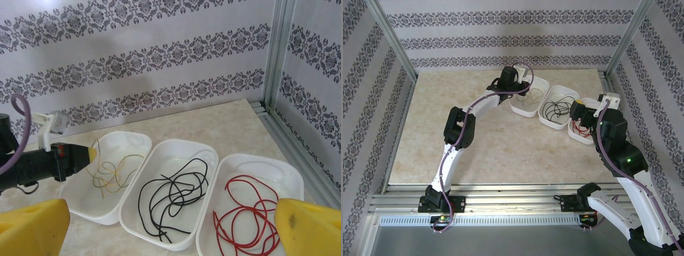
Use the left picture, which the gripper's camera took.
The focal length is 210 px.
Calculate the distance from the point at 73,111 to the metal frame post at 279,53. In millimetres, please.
roughly 646 mm
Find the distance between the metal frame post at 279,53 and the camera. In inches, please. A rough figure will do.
roughly 23 in
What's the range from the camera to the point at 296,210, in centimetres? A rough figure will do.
roughly 8 cm
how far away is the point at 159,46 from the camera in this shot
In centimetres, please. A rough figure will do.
roughly 57 cm
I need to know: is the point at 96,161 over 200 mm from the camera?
yep
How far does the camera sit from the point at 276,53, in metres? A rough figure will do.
roughly 0.59 m
